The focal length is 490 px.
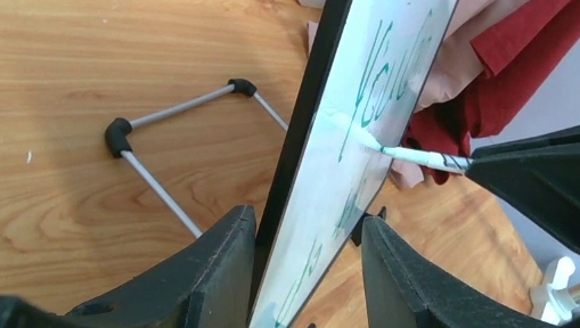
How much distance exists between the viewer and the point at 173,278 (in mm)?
91

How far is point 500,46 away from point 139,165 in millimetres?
337

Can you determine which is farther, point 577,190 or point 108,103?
point 108,103

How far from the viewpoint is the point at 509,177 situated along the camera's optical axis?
282mm

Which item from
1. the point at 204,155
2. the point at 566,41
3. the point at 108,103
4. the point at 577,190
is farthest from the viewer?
the point at 566,41

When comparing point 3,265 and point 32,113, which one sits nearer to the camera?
point 3,265

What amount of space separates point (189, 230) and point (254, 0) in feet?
0.981

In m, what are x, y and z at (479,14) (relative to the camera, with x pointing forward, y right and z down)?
(0.443, 0.174, -0.138)

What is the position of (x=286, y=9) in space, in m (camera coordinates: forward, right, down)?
(0.549, -0.003, -0.172)

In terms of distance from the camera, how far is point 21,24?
0.273m

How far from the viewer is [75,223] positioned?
9.31 inches

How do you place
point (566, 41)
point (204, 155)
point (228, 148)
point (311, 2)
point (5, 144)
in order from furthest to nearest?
point (311, 2) → point (566, 41) → point (228, 148) → point (204, 155) → point (5, 144)

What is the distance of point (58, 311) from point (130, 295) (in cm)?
15.3

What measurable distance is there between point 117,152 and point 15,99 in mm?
55

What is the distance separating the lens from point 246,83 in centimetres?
39.4

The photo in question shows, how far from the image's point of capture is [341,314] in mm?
344

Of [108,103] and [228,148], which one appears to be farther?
[228,148]

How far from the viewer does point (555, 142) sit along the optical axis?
0.282 meters

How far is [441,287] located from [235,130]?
29.0 cm

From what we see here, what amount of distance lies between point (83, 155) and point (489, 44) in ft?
1.161

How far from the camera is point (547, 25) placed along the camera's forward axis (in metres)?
0.449

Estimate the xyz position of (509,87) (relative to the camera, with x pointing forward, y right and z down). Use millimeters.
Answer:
(479, 219, -76)

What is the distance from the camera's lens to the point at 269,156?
0.379m
